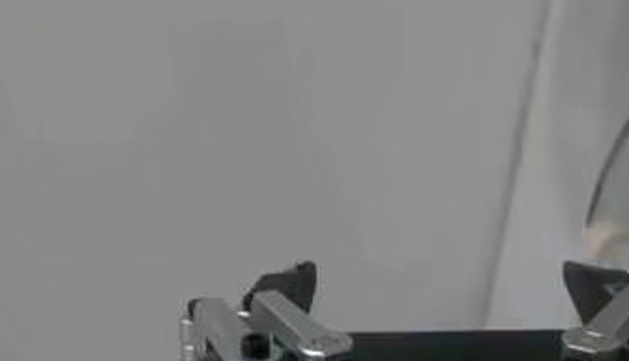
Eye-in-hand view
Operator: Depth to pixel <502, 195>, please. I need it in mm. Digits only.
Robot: 651
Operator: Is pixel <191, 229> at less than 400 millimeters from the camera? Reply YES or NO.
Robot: NO
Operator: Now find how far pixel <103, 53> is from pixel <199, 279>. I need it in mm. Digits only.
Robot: 253
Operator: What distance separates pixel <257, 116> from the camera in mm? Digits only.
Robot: 648
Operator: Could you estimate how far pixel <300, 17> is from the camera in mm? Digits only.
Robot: 622
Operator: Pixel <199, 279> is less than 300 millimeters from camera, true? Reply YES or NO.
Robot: NO
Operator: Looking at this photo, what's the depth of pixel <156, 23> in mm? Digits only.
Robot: 631
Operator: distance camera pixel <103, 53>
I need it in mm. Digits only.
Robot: 641
